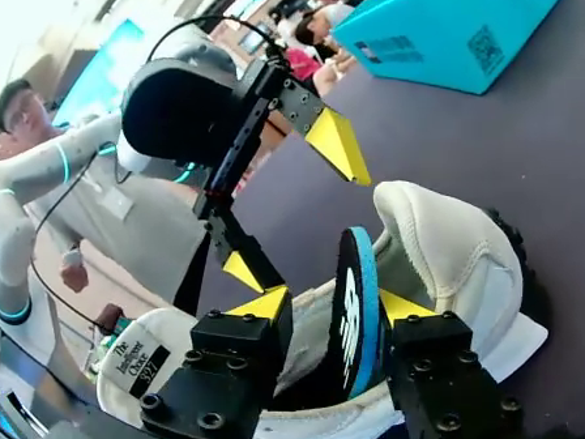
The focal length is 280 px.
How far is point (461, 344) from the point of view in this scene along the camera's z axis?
68 millimetres

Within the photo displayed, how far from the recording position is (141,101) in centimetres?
14.8

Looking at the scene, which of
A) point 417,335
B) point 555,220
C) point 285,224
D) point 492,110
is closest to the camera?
point 417,335

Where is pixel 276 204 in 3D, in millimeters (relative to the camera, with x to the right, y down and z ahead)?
(-33, -30, 554)

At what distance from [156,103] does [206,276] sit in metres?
0.576

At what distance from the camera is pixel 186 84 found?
15.6 cm

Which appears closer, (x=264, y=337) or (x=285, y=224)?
(x=264, y=337)

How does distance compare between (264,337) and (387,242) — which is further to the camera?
(387,242)

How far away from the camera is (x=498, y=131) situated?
0.193 m

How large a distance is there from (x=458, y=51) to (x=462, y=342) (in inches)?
10.89

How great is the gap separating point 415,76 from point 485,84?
0.468ft

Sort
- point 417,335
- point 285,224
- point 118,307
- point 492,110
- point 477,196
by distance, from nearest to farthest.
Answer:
point 417,335 → point 477,196 → point 492,110 → point 285,224 → point 118,307

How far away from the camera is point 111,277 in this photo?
2.578m

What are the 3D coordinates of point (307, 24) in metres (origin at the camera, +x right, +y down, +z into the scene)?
(0.054, -1.227, 1.426)

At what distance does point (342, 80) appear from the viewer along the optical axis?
71.0 centimetres

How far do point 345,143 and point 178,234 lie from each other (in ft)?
2.687

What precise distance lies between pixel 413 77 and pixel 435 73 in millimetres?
81

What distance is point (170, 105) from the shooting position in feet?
0.529

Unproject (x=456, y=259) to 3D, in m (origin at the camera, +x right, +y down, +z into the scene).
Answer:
(0.056, 0.015, 0.083)

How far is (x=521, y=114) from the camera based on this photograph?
0.174m

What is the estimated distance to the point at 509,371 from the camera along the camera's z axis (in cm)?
9.8

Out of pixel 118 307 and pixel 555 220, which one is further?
pixel 118 307

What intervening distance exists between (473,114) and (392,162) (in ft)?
0.376
